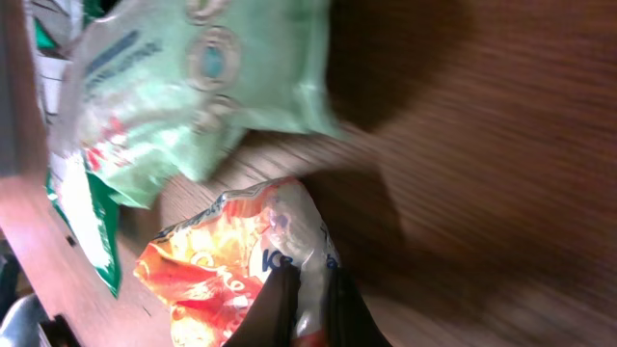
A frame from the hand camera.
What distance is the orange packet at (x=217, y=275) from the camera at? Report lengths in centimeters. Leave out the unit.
10.2
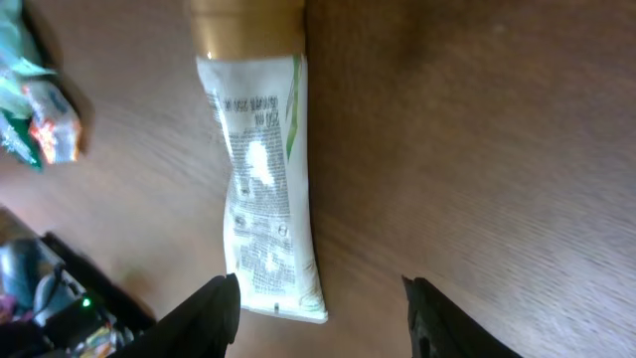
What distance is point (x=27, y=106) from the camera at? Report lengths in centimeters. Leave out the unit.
33.3
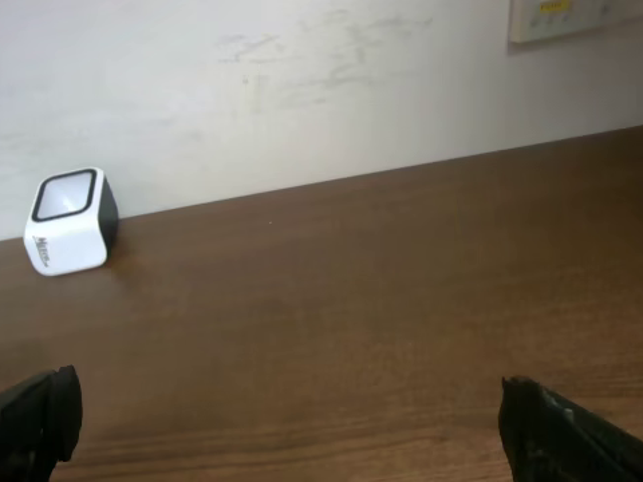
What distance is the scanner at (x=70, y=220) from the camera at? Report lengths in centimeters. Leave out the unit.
47.4
